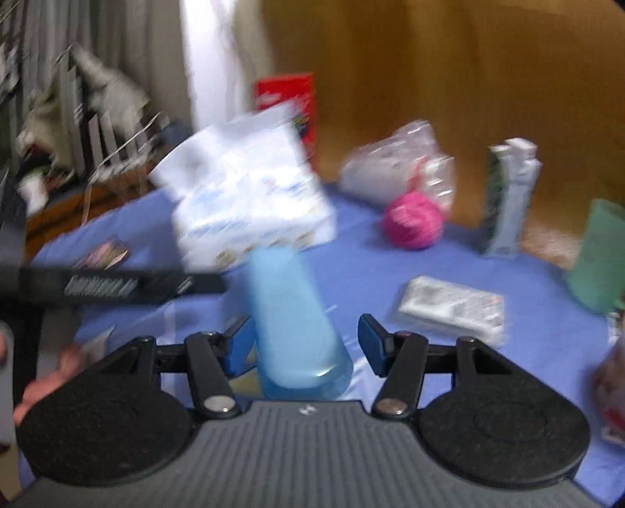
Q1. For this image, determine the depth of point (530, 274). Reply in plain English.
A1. The depth is 0.241 m.

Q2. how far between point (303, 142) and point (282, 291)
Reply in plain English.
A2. I get 0.317 m.

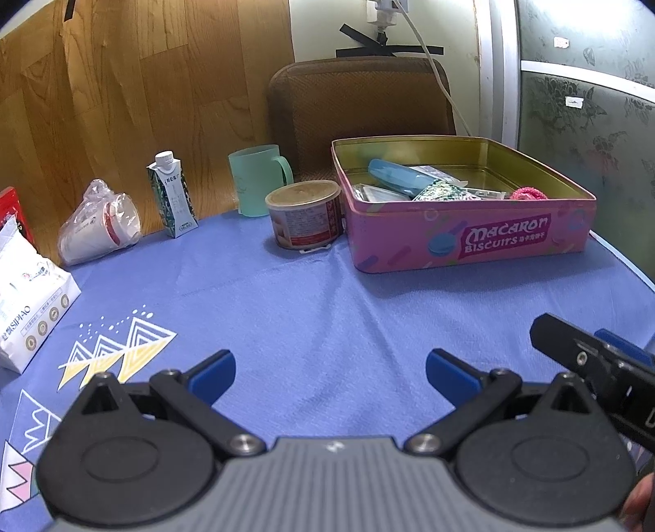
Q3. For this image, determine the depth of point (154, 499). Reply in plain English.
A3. The depth is 0.036 m.

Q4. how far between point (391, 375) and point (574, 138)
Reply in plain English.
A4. I get 0.537 m.

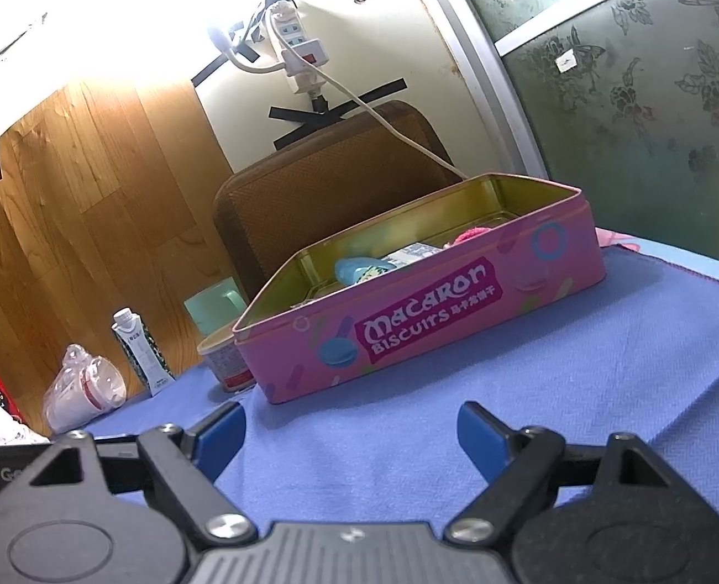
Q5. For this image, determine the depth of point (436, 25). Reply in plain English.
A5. The depth is 0.599 m.

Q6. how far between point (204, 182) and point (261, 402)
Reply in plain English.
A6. I get 0.405 m.

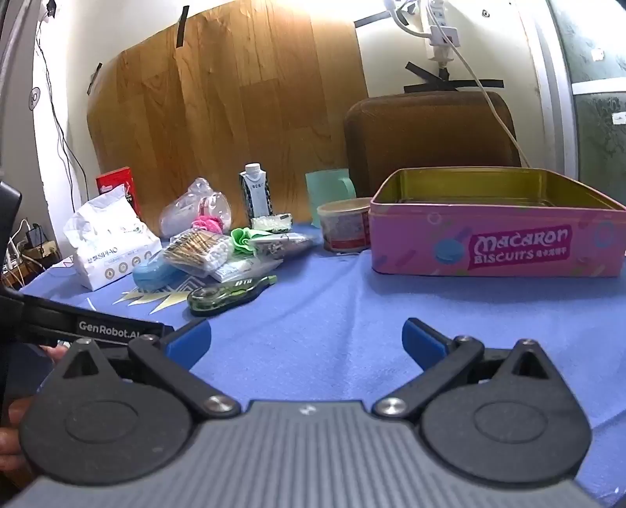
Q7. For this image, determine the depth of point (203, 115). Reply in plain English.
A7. The depth is 0.596 m.

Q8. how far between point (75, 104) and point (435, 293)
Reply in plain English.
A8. I get 1.062 m.

